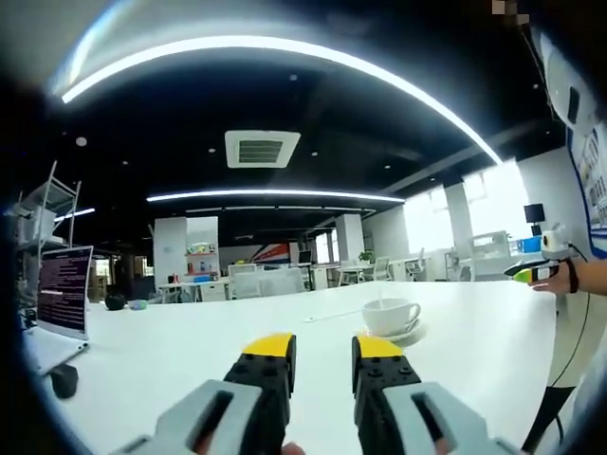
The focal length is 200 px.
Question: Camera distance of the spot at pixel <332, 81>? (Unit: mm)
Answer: 1637 mm

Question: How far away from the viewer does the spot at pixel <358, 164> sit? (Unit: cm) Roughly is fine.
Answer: 362 cm

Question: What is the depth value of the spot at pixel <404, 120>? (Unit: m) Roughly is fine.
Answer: 2.31 m

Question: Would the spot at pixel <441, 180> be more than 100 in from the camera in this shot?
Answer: Yes

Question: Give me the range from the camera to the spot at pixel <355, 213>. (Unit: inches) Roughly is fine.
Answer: 252 in

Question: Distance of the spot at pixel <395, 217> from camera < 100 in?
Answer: No

